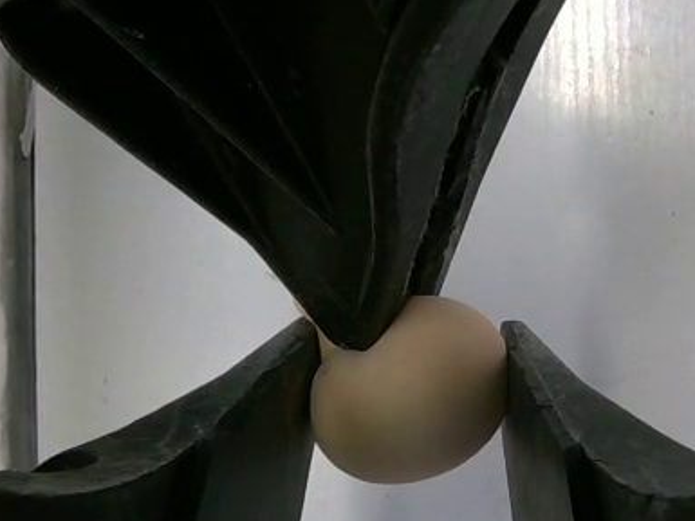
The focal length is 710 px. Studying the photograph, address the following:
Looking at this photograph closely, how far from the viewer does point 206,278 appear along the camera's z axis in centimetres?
30.3

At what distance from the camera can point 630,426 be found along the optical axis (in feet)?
0.285

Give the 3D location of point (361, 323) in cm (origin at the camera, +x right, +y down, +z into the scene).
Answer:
(0.3, 1.0, 11.7)

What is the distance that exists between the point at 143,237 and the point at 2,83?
0.093 m

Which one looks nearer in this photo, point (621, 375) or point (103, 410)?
point (621, 375)

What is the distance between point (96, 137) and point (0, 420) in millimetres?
131

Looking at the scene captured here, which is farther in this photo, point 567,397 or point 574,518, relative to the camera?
point 567,397

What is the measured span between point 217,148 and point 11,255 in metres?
0.251

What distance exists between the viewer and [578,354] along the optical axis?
26.0 centimetres

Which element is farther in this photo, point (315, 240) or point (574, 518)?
point (315, 240)

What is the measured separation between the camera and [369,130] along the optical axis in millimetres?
74

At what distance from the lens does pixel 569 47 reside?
10.13 inches

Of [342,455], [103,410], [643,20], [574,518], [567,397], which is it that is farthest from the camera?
[103,410]

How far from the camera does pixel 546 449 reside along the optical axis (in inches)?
3.29

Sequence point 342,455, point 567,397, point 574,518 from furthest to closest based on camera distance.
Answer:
point 342,455 > point 567,397 > point 574,518

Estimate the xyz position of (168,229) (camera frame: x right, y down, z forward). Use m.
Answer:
(-0.074, -0.013, 0.307)

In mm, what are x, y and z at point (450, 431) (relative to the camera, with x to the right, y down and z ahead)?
(17, 29, 118)

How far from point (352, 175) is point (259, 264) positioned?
207 mm

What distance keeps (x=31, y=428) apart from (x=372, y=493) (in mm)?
155

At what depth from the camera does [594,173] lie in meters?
0.256

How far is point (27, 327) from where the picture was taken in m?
0.328

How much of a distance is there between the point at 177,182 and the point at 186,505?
0.176 ft

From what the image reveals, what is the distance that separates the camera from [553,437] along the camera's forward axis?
83mm
